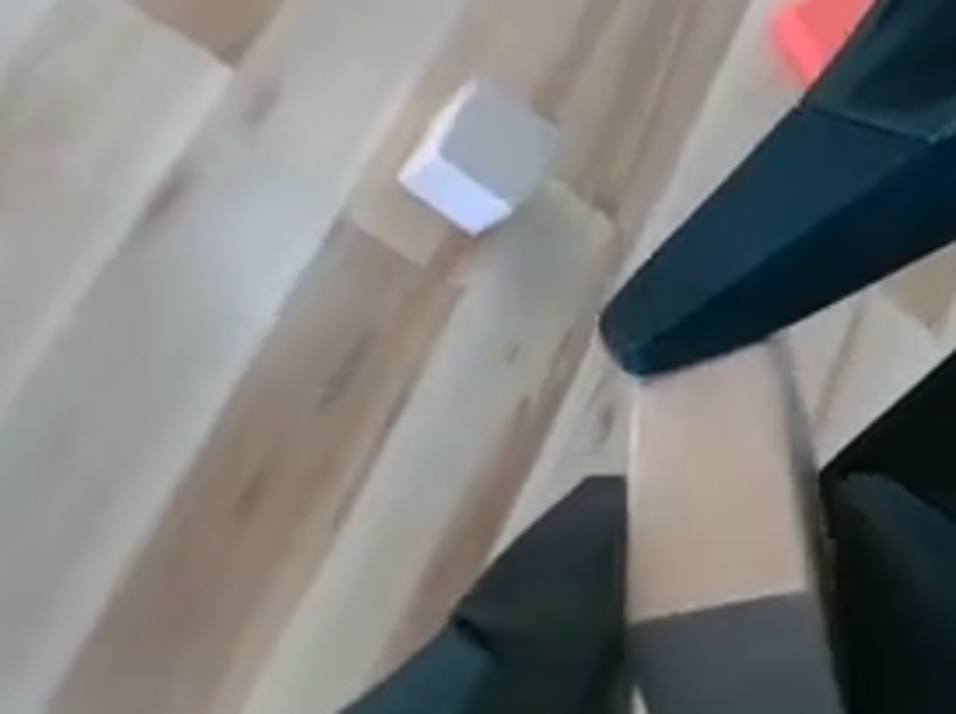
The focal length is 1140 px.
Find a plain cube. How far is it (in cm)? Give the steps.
Position in the image: (478, 162)
Opposite edges: (442, 218), (520, 102)
Apparent size = √((520 − 442)² + (218 − 102)²) = 140 px
Physical size ≈ 4.1 cm
Distance = focal length × physical size ÷ apparent size = 1140 × 4.1 ÷ 140 = 33.4 cm
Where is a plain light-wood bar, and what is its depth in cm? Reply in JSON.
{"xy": [726, 617], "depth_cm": 8.5}
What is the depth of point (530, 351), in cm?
35.0
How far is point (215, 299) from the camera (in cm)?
30.5
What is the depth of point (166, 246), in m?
0.301
